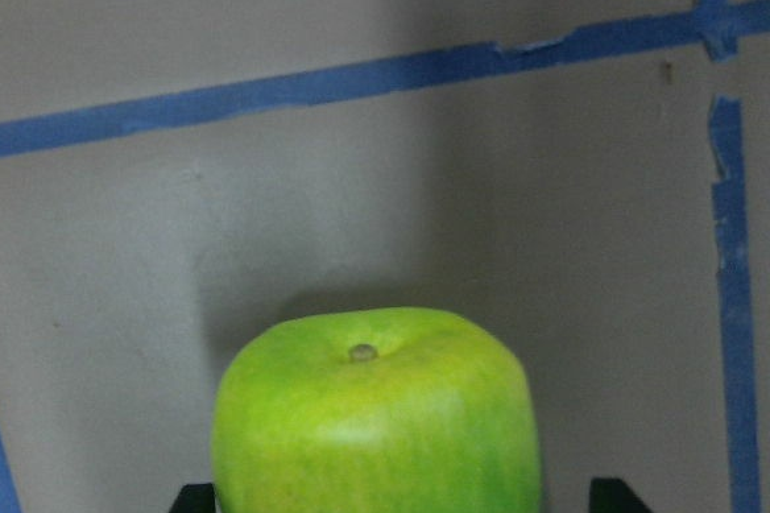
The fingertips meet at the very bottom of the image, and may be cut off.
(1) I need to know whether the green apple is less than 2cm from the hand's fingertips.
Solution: No
